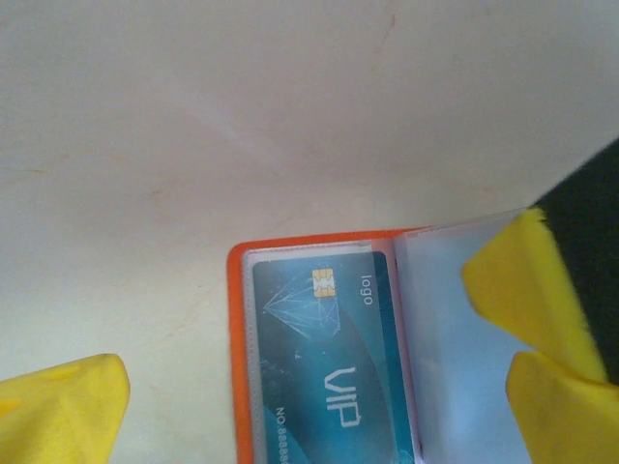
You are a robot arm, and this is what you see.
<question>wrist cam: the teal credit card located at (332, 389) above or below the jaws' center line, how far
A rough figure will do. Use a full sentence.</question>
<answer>From the hand camera's perspective, the teal credit card is offset from the gripper centerline by 50 millimeters down.</answer>
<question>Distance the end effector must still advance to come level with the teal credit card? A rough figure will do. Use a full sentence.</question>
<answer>The approach-axis offset between the TCP and the teal credit card is 40 millimeters.</answer>
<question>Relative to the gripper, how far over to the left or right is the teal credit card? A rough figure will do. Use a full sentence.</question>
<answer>Measured sideways from the fingers, the position of the teal credit card is 7 millimeters to the right.</answer>
